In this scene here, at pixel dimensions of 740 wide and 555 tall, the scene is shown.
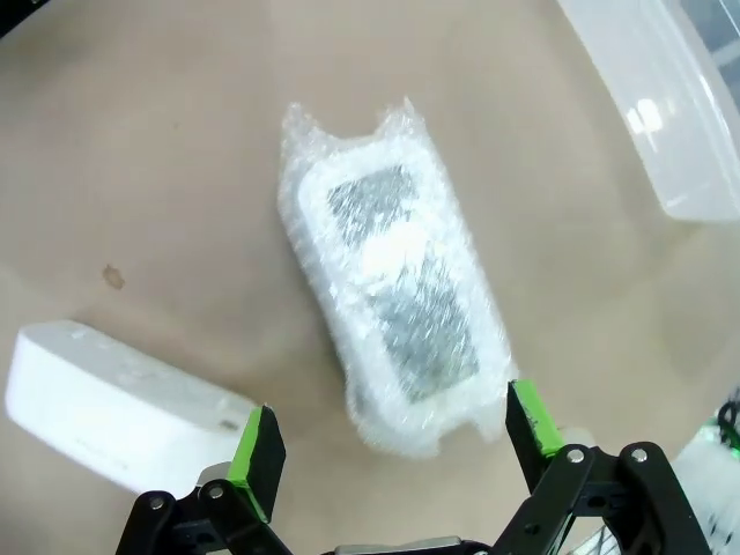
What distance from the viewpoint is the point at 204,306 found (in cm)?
22.8

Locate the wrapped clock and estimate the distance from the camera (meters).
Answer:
(392, 306), 0.191 meters

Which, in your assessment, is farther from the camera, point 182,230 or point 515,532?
point 182,230

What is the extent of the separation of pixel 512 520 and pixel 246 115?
0.785ft

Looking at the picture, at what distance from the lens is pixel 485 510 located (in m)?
0.257

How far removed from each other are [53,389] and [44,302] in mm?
95

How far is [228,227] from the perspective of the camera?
0.230m

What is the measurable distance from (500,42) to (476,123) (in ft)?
0.237

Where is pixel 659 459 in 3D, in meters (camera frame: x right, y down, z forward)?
(0.074, 0.046, 0.081)

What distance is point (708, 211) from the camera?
0.720 ft

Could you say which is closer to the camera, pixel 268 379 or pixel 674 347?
pixel 268 379

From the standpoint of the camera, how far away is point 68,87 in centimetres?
21.0

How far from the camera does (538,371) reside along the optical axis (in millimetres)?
261

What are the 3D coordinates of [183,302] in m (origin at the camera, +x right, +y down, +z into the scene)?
(-0.107, 0.012, 0.226)

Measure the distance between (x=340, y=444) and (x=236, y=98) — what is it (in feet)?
0.719

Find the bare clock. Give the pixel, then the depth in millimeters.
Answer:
(116,406), 154 millimeters

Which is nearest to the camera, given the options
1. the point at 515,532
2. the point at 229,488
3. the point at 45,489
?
the point at 515,532

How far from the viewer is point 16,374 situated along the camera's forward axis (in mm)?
145

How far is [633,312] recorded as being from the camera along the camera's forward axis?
27.4 centimetres
